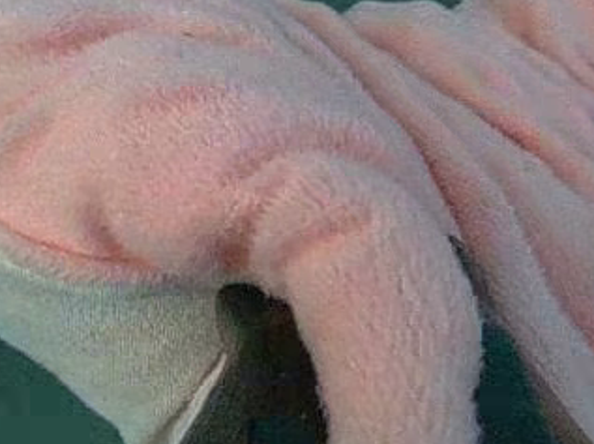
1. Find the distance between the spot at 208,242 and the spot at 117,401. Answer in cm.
5.9
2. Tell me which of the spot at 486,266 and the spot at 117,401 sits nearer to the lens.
spot at 486,266
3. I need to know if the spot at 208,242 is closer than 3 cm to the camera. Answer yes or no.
No.
